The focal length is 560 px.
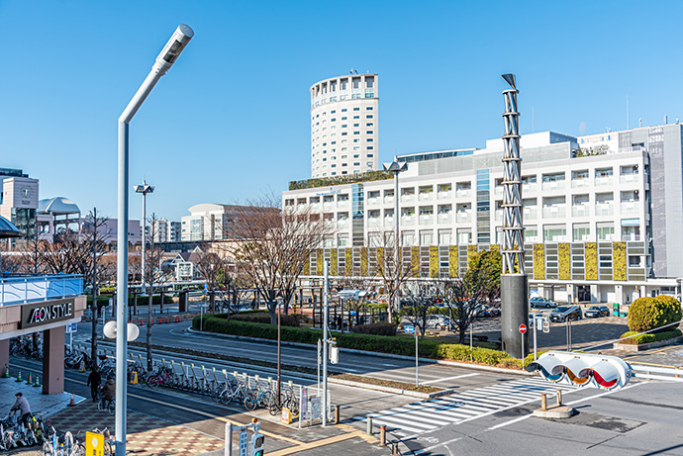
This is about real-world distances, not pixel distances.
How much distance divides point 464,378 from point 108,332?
23.8 metres

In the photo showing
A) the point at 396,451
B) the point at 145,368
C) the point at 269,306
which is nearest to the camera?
the point at 396,451

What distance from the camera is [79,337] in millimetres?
47625

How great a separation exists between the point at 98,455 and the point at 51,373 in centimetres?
1609

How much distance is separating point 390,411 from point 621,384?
30.8ft

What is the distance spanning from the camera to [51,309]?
20.1 meters

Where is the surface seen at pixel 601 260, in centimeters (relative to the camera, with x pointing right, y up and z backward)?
(3089, -388, -6681)

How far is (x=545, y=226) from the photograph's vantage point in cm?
7138

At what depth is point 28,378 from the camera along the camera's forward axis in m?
28.7

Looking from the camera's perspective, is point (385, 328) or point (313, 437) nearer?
point (313, 437)

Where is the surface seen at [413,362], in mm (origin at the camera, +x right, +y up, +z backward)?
(4497, -8436, -35219)

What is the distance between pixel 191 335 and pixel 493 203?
1717 inches

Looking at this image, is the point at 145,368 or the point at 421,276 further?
the point at 421,276

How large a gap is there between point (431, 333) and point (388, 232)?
32.3 meters

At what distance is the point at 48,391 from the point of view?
79.3 feet

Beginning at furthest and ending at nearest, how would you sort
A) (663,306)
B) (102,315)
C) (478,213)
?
(478,213) → (102,315) → (663,306)

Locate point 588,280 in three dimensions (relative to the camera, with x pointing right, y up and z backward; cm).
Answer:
(2983, -634, -6788)

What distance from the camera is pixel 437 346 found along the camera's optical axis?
3525cm

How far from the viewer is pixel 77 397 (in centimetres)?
2423

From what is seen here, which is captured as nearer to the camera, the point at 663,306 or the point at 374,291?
the point at 663,306

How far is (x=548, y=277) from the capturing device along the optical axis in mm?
70875

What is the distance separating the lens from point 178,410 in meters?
22.4

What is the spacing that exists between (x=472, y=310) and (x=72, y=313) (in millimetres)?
25139
